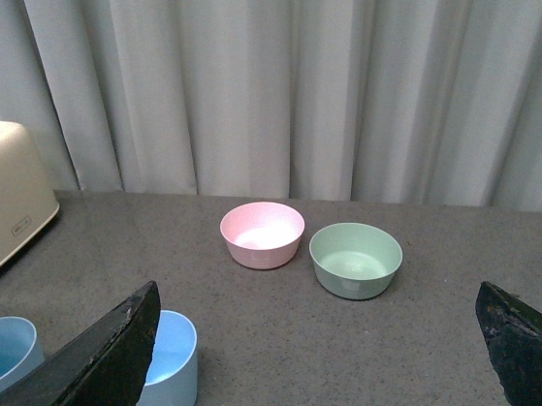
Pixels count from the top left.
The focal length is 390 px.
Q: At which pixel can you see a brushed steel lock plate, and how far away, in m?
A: Not found.
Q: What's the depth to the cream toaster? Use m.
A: Around 0.532m.
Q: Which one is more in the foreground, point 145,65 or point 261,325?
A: Point 261,325.
